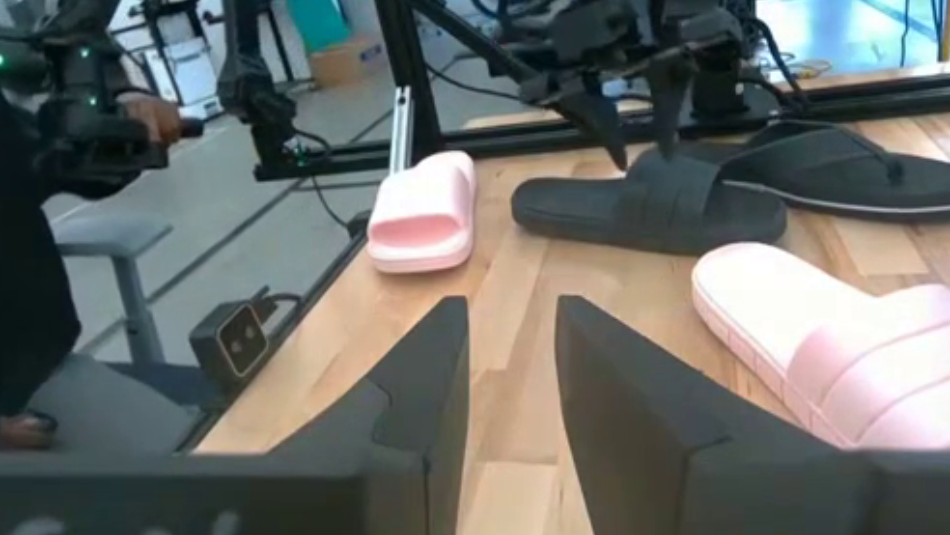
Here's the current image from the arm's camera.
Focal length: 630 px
Would moving the gripper 40 inches in its pointing direction leave it still before the black slide at 665,211? (yes/no) -> no
how far left or right do the fingers have to go to be in line with the black slide at 665,211
Give it in inches. -> 6.0 inches to the right
